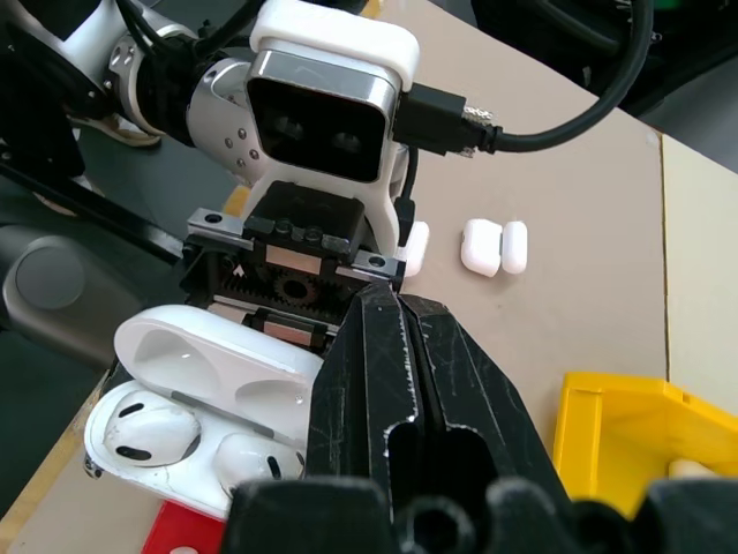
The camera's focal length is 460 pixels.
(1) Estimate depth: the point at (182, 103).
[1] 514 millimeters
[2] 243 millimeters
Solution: [2] 243 millimeters
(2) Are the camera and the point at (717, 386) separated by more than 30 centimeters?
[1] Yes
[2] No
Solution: [1] Yes
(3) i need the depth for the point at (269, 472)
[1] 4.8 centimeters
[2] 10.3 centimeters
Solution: [2] 10.3 centimeters
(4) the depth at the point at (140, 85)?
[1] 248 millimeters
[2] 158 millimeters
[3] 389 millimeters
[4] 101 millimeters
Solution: [1] 248 millimeters
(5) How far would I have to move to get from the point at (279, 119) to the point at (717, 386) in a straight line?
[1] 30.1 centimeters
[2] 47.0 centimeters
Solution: [2] 47.0 centimeters
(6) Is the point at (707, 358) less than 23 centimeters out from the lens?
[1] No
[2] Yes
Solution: [1] No
